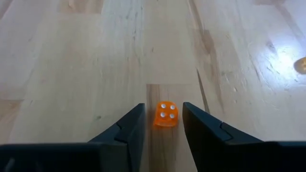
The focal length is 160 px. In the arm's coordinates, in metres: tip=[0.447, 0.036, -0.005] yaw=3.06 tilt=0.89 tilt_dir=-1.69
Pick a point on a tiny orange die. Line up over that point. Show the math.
Tiny orange die: at (166, 114)
Spot straight below the gripper: (167, 111)
Offset right in the image ≈ -0.001 m
Offset up in the image ≈ -0.003 m
Image right, in the arm's axes = (cos(yaw), sin(yaw)) = (cos(3.06), sin(3.06)) = (-0.997, 0.082)
Image up, in the arm's axes = (-sin(yaw), cos(yaw)) = (-0.082, -0.997)
Move = offset right × image right + offset up × image up = -0.001 × (-0.997, 0.082) + (-0.003) × (-0.082, -0.997) = (0.001, 0.003) m
Target = tip + move = (0.447, 0.036) + (0.001, 0.003) = (0.448, 0.039) m
Distance to move = √(0.001² + 0.003²) = 0.003 m
Lined up before the move (within 0.02 m)? 0.003 < 0.02, so yes
